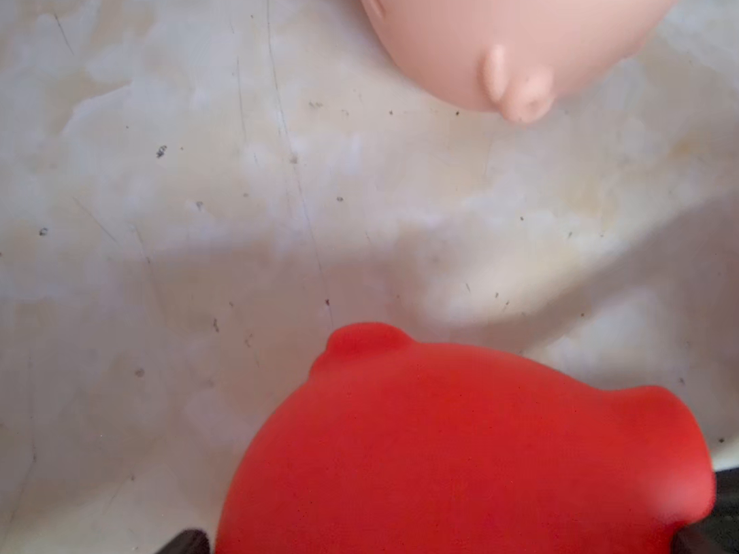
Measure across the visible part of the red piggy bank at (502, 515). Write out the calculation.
Physical span ≈ 9.2 cm
Edge pixels: (222, 515), (703, 515)
Span in pixels = 703 - 222 = 481 px
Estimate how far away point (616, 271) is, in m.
0.19
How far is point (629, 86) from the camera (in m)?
0.20
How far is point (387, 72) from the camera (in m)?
0.17
